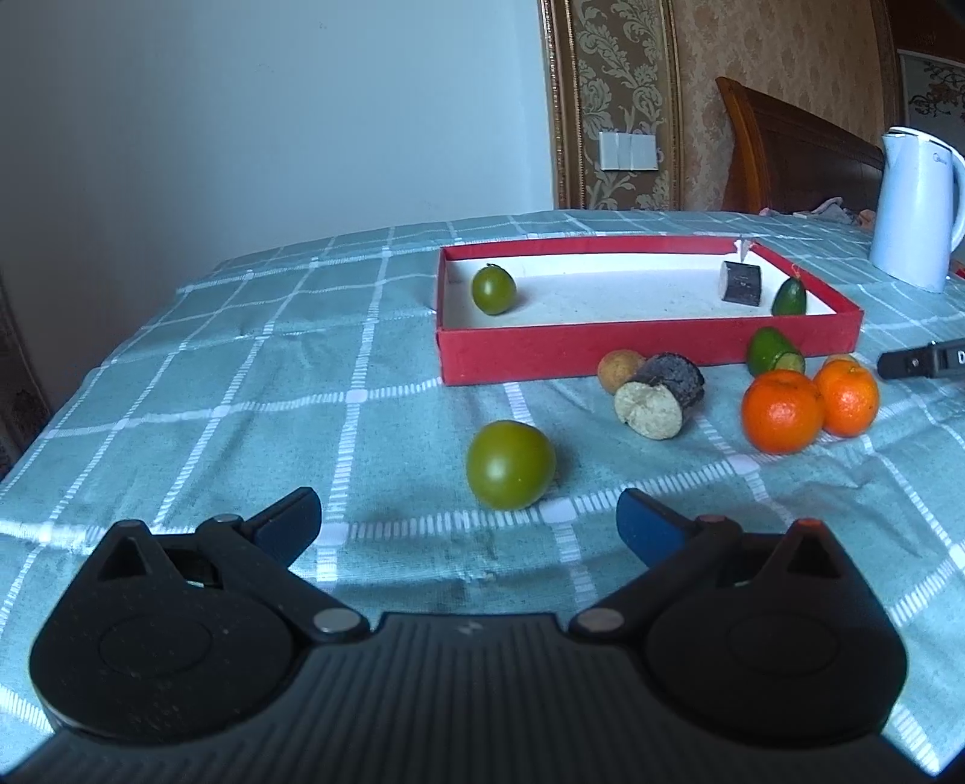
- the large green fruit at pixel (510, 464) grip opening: 3.4 cm
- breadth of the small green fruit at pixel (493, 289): 3.6 cm
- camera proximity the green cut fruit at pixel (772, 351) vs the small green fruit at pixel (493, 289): the green cut fruit
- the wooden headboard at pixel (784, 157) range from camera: 101.7 cm
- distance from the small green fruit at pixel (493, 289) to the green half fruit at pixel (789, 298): 23.3 cm
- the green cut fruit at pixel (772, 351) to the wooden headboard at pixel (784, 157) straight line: 133.2 cm
